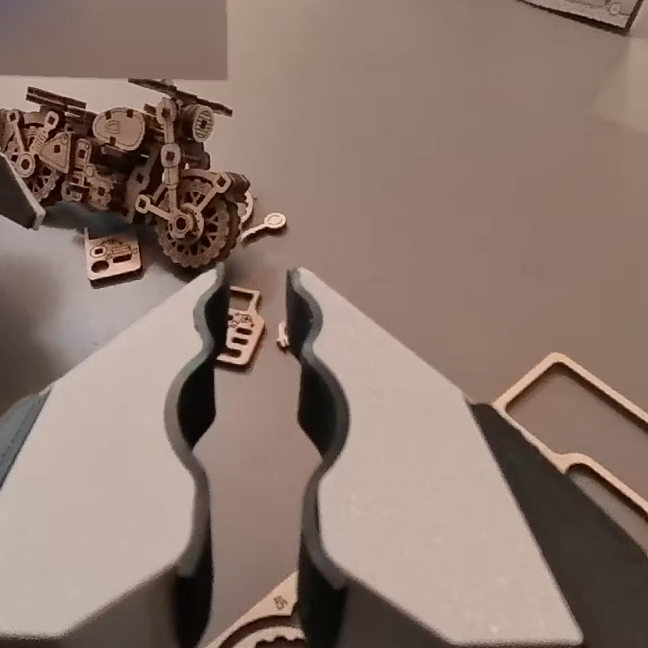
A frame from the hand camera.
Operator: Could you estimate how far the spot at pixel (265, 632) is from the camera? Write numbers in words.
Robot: seventeen centimetres
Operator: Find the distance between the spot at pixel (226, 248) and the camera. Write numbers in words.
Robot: twenty-five centimetres
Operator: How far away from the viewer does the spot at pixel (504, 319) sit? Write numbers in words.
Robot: twenty-four centimetres
